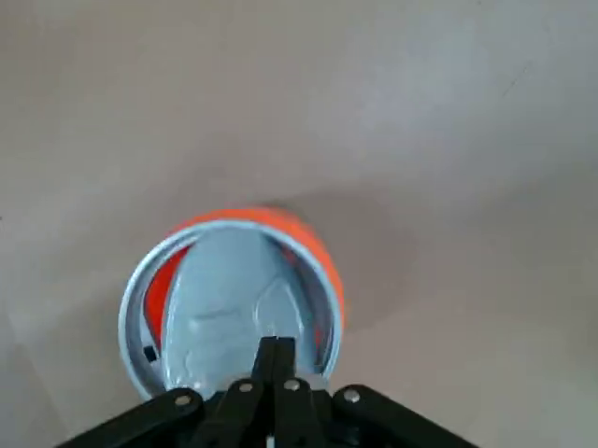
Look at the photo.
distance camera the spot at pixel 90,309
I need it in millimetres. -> 469mm
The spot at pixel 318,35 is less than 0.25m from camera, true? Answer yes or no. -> no
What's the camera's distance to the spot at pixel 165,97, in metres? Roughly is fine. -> 0.45m
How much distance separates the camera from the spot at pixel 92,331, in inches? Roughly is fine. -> 19in
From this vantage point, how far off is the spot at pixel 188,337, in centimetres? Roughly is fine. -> 25cm
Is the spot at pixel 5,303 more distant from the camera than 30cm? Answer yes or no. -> yes
